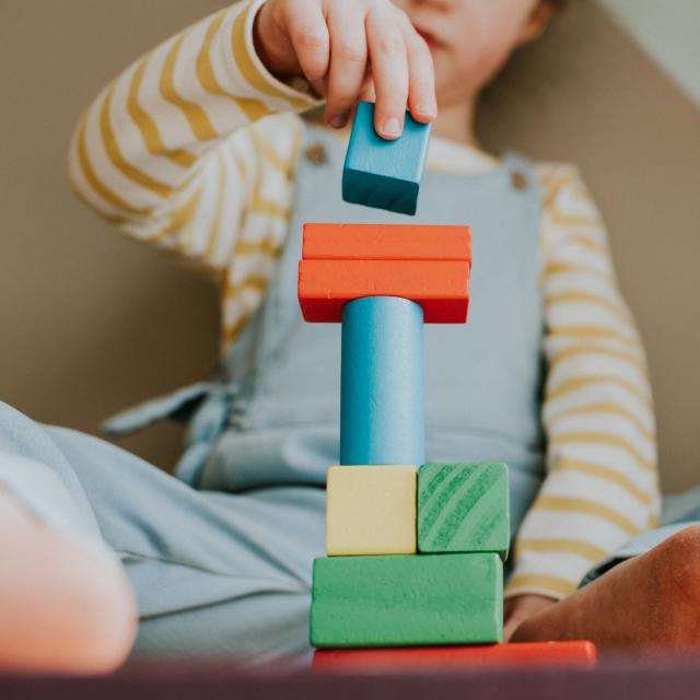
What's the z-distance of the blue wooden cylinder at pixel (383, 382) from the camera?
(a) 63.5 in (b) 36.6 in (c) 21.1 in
(c) 21.1 in
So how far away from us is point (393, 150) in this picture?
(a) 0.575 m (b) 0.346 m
(a) 0.575 m
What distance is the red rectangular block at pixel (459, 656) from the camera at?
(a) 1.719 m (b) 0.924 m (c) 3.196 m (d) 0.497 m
(d) 0.497 m
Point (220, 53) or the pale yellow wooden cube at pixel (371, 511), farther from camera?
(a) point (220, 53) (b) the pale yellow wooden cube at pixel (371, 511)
(a) point (220, 53)
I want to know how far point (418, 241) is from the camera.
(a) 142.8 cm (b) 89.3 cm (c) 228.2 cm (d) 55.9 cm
(d) 55.9 cm
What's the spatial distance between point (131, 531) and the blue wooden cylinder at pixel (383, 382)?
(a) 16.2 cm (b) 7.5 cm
(a) 16.2 cm
